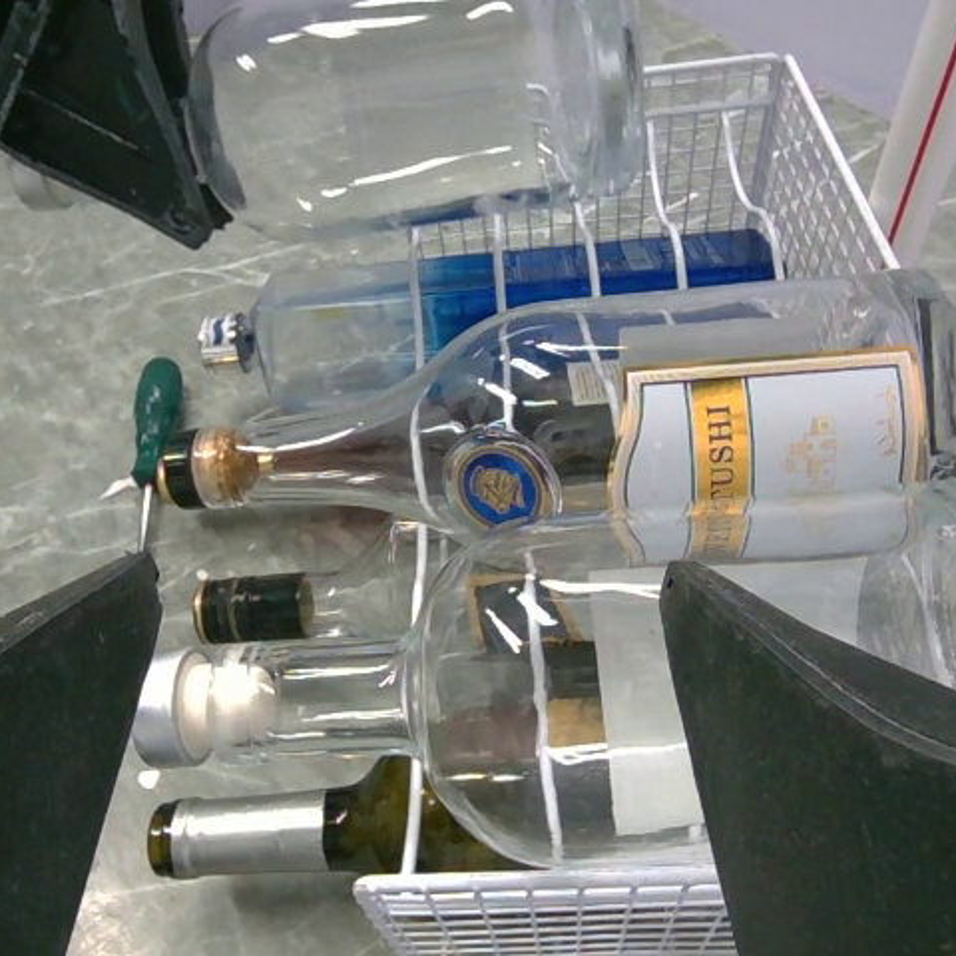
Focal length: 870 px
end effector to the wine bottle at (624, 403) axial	3.7 inches
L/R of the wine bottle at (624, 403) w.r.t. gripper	right
